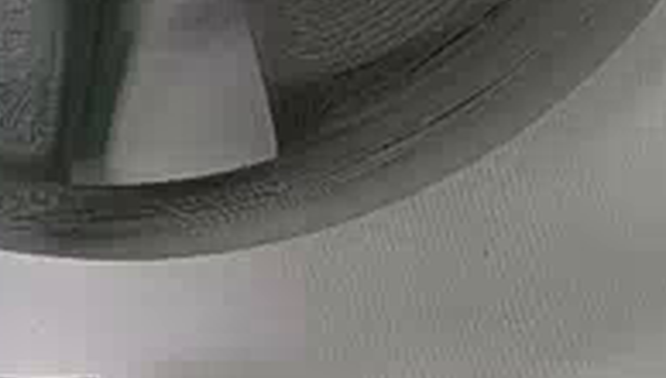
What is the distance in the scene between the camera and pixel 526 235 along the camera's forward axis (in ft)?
0.593

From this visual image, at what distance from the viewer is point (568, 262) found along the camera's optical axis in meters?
0.178

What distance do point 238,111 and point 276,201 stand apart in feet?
0.162

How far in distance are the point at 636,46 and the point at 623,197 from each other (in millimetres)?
38

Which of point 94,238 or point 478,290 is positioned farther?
point 478,290

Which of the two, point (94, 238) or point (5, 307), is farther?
point (5, 307)

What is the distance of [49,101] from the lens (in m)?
0.191

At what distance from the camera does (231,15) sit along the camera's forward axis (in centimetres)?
19.3

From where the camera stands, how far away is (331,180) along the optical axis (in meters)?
0.147

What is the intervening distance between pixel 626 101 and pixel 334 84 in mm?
73

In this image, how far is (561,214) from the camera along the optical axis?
0.179 meters

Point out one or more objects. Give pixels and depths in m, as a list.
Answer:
- wheel (423, 132): 0.146 m

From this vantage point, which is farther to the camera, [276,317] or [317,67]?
[276,317]

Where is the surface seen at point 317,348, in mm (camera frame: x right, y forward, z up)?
(-3, 191, -40)

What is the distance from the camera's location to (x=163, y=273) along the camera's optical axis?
20.1 centimetres

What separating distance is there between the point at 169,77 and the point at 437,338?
9.6cm

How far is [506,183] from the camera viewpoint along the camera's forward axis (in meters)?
0.182

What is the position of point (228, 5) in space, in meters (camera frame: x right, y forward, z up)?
(-0.026, 0.194, 0.047)
